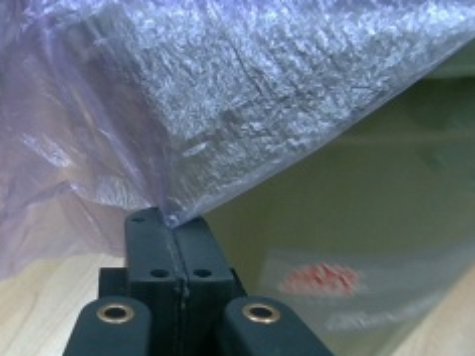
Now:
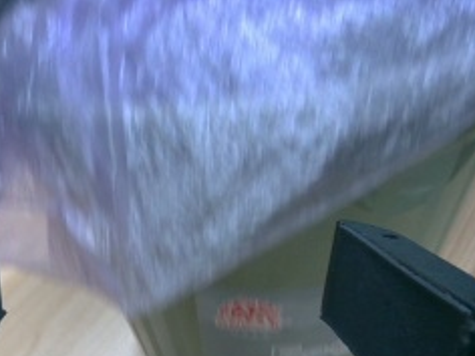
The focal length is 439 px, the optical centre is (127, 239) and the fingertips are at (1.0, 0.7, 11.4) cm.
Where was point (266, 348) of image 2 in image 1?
[325, 315]
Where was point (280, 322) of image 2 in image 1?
[356, 288]
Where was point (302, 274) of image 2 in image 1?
[378, 241]
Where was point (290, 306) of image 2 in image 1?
[370, 272]
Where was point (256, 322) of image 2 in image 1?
[328, 288]
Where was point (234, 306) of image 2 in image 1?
[308, 271]
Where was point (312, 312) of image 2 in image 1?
[391, 279]
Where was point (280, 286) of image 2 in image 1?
[359, 253]
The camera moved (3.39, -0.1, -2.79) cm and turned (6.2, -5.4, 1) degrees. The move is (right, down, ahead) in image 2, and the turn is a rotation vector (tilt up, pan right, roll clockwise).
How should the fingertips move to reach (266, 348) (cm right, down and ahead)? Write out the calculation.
Same point in image 1: (325, 315)
Lens distortion: small
Without the rotation = (325, 315) rotated by (-6.2, 5.4, -1) degrees = (385, 366)
Shift in x = 385 - 266 = 119 px
Pixels from centre = 385 - 127 = 258 px
Depth = (focal length * move right - pixels from centre * move ahead) / shift = (439 * 3.39 - 258 * (-2.79)) / 119 = (1488.21 - (-719.82)) / 119 = 2208.03 / 119 = 18.6 cm
Right of the camera = (x - centre x) * depth / focal length = (266 - 127) * 18.6 / 439 = 5.9 cm
Down from the camera = (y - centre y) * depth / focal length = (348 - 239) * 18.6 / 439 = 4.6 cm
From the fingertips = (right, down, depth) - fingertips = (5.9, 4.6, 18.6) - (1.0, 0.7, 11.4) = (4.9, 3.9, 7.2) cm
Between the fingers? no
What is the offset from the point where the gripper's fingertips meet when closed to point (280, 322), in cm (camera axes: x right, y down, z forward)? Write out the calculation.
Same point in image 1: (356, 288)
Lens distortion: small
Without the rotation = (356, 288) rotated by (-6.2, 5.4, -1) degrees = (418, 336)
Shift in x = 418 - 280 = 138 px
Pixels from centre = 418 - 127 = 291 px
Depth = (focal length * move right - pixels from centre * move ahead) / shift = (439 * 3.39 - 291 * (-2.79)) / 138 = (1488.21 - (-811.89)) / 138 = 2300.1 / 138 = 16.7 cm
Right of the camera = (x - centre x) * depth / focal length = (280 - 127) * 16.7 / 439 = 5.8 cm
Down from the camera = (y - centre y) * depth / focal length = (322 - 239) * 16.7 / 439 = 3.2 cm
From the fingertips = (right, down, depth) - fingertips = (5.8, 3.2, 16.7) - (1.0, 0.7, 11.4) = (4.8, 2.5, 5.3) cm
Between the fingers? no
